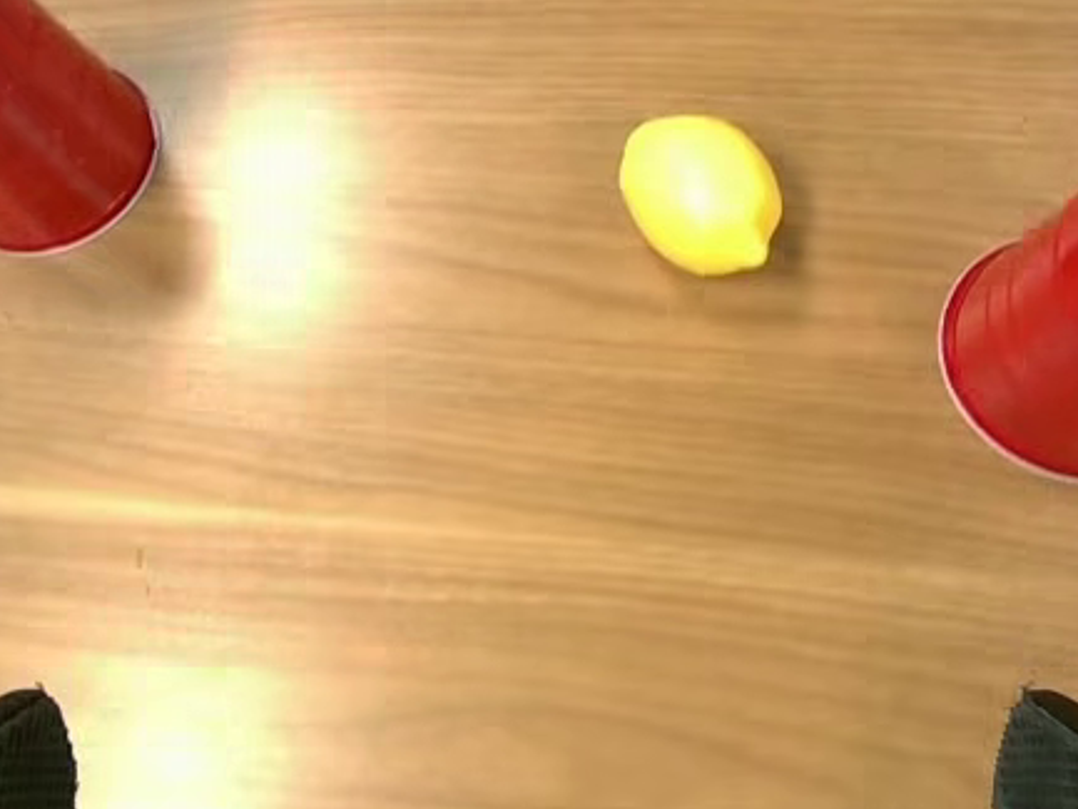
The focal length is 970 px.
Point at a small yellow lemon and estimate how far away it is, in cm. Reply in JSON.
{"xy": [703, 195], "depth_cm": 33.5}
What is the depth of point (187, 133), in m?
0.415
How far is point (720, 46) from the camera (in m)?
0.405
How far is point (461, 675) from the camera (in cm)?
33.6
